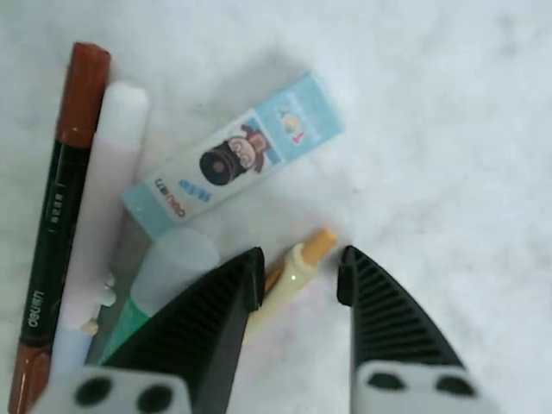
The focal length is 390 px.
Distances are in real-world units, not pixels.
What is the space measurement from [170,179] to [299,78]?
0.171 ft

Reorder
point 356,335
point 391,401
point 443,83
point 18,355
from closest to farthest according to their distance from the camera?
1. point 391,401
2. point 356,335
3. point 443,83
4. point 18,355

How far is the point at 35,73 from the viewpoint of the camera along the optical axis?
0.388 feet

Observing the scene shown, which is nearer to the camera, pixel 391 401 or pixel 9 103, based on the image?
pixel 391 401

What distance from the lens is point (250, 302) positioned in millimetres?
124

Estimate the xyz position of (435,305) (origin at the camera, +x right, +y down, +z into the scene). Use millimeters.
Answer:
(55, 36, 141)

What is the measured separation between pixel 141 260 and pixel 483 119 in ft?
0.41

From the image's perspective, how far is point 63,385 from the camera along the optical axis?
3.03 inches

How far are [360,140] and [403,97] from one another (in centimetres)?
1.7

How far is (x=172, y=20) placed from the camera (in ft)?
0.36

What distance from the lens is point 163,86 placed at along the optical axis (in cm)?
11.7

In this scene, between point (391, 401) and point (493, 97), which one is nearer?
point (391, 401)

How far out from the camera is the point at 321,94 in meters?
0.11

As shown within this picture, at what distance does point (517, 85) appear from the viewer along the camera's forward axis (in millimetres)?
111

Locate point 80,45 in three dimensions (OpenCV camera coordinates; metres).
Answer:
(-0.058, -0.046, 0.110)

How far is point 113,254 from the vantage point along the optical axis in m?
0.14

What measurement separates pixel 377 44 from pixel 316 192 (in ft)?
0.15

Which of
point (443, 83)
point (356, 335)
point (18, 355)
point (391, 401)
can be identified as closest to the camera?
point (391, 401)

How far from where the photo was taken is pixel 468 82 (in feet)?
0.37

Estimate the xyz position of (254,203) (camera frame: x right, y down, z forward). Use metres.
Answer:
(-0.010, -0.001, 0.129)

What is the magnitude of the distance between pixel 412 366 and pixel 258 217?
7.0 centimetres

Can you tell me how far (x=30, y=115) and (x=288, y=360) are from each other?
12.5 centimetres

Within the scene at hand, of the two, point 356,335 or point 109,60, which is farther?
point 109,60
